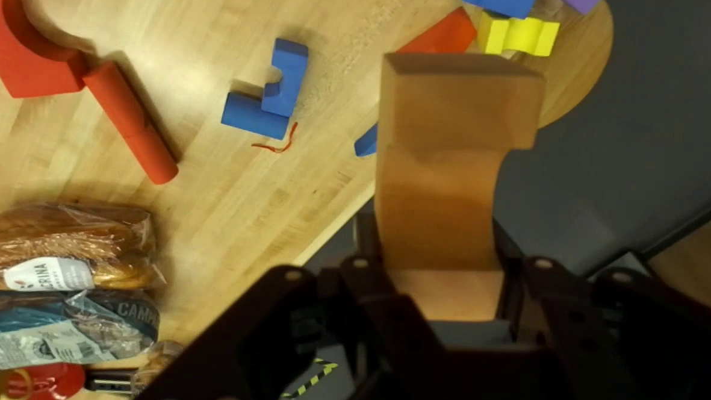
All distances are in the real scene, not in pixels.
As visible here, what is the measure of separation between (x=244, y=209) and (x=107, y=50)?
0.883 ft

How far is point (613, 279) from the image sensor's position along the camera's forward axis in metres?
0.119

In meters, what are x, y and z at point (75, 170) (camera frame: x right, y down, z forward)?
(-0.368, -0.039, 0.574)

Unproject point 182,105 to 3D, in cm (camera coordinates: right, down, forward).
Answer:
(-21.2, -11.6, 53.6)

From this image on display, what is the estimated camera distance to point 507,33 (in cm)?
48.9

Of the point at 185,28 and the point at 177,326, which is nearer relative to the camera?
the point at 185,28

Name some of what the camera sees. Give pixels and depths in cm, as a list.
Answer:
- cream block (443,201): 13.8 cm

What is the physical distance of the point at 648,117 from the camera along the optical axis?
0.665 metres

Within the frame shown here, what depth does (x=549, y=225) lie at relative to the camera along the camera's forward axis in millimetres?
797

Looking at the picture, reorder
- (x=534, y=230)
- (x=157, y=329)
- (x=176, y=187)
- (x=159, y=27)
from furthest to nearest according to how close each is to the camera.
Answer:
(x=534, y=230), (x=157, y=329), (x=176, y=187), (x=159, y=27)

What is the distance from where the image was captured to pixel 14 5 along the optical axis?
1.420ft

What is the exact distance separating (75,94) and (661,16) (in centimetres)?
72.7

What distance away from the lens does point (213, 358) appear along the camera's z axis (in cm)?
8.8

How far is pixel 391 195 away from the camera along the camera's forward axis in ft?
0.453

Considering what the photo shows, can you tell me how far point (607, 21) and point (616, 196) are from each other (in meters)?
0.340

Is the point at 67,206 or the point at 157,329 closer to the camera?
the point at 67,206

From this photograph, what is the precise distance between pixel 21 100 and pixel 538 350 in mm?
610

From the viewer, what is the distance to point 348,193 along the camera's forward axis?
0.645 metres
